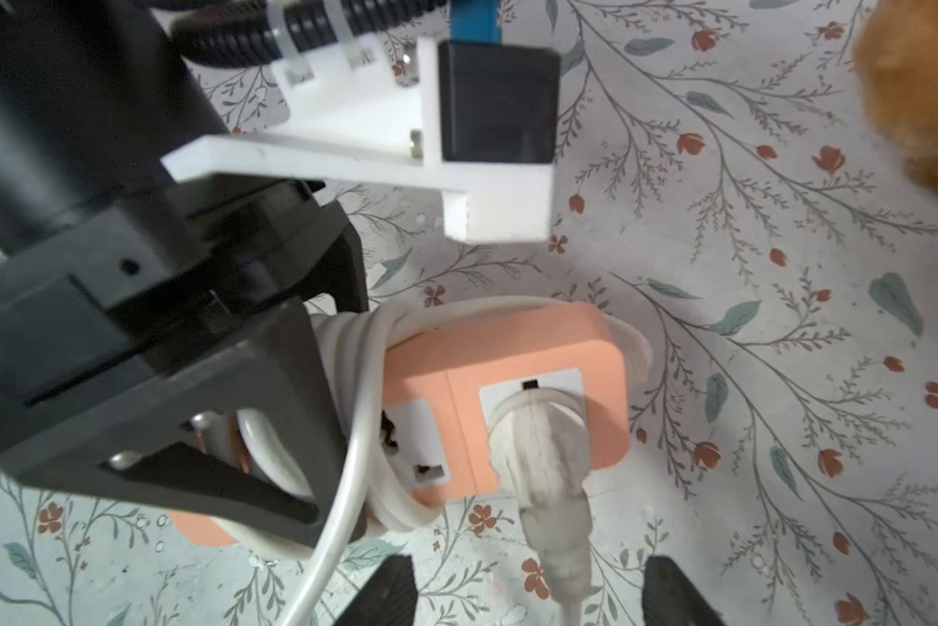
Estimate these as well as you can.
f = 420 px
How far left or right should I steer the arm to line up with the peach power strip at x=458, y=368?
It comes to 2.2 cm to the left.
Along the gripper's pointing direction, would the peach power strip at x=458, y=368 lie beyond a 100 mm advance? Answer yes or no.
No
